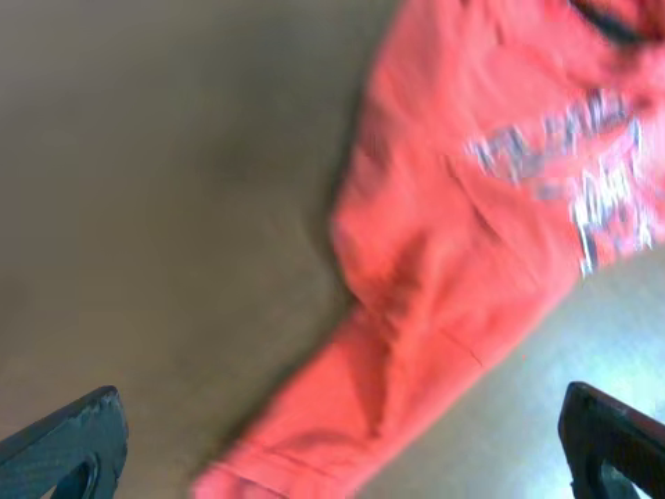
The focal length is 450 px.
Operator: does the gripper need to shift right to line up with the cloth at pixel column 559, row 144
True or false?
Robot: true
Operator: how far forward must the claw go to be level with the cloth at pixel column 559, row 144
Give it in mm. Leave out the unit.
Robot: 333
